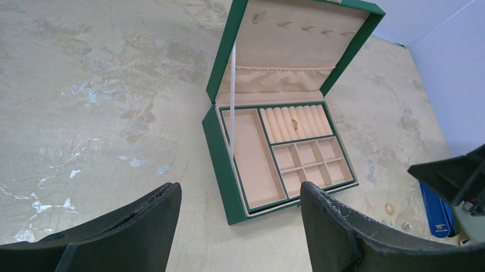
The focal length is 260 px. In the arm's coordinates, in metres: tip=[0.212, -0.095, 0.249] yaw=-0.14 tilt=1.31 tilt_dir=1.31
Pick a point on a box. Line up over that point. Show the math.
Box: at (301, 35)
Where the gripper would land: (171, 234)
Gap right in the image ≈ 0.118 m
Gap up in the image ≈ 0.254 m
Image right, in the arm's axes = (cos(yaw), sin(yaw)) = (cos(-0.14), sin(-0.14)) = (0.990, -0.140)
Image up, in the arm's axes = (-sin(yaw), cos(yaw)) = (0.140, 0.990)
Move = gap right * image right + gap up * image up = 0.118 * (0.990, -0.140) + 0.254 * (0.140, 0.990) = (0.152, 0.235) m
New position = tip + move = (0.212, -0.095) + (0.152, 0.235) = (0.364, 0.140) m
Distance to move = sqrt(0.152^2 + 0.235^2) = 0.280 m
Already lined up (within 0.02 m)? 0.280 >= 0.02, so no
